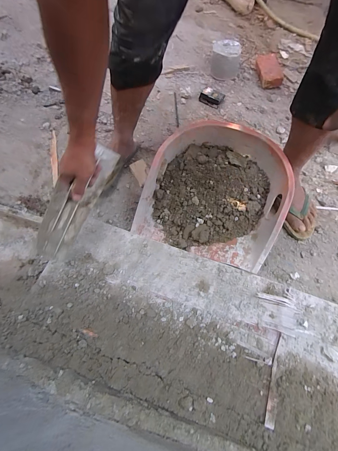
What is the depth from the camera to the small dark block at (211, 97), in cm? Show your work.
Edge pixels: (200, 92), (222, 102)
Real size parallel to the image plane ≈ 9.8 cm
Size in the image = √((222 − 200)² + (102 − 92)²) = 24 px
Focal length ≈ 250 px
Distance from the camera = focal length × real size ÷ size in the image = 250 × 9.8 ÷ 24 = 102.1 cm
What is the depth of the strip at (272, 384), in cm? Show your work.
Edge pixels: (281, 333), (268, 429)
Real size parallel to the image plane ≈ 21.1 cm
Size in the image = √((281 − 268)² + (429 − 333)²) = 97 px
Distance from the camera = focal length × real size ÷ size in the image = 250 × 21.1 ÷ 97 = 54.4 cm
